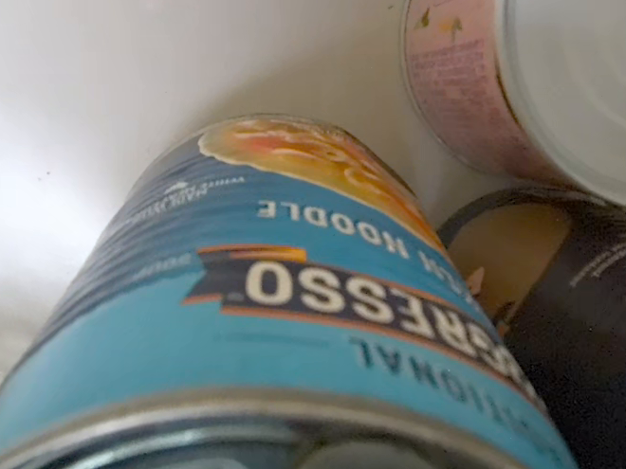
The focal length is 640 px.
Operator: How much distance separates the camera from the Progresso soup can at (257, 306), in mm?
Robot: Approximately 72mm.
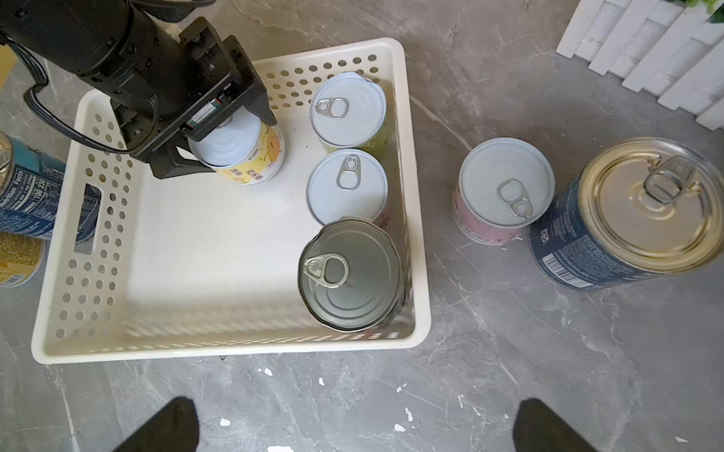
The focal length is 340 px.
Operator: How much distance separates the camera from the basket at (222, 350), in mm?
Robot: Approximately 260mm.
